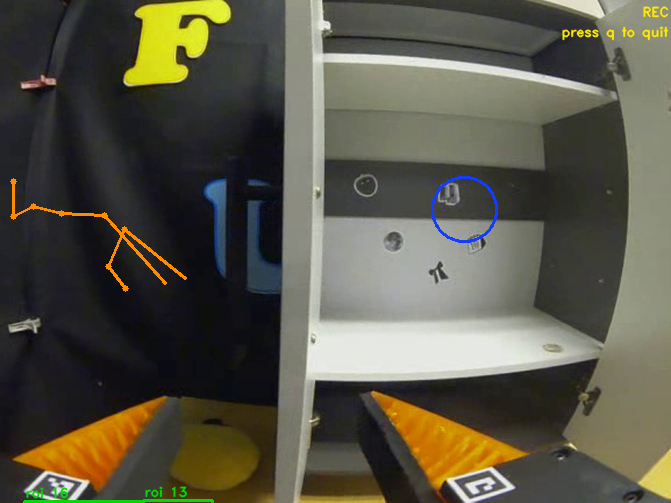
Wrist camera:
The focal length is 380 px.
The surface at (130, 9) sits 75.7 cm from the camera.
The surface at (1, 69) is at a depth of 51.6 cm.
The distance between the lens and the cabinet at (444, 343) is 57.0 cm.
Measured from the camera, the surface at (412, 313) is 73.3 cm away.
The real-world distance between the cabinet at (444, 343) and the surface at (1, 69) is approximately 117.7 cm.
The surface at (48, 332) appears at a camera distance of 77.6 cm.
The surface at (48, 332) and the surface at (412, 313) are 93.7 cm apart.
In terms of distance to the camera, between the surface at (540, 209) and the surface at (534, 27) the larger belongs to the surface at (540, 209).
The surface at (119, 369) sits 89.7 cm from the camera.
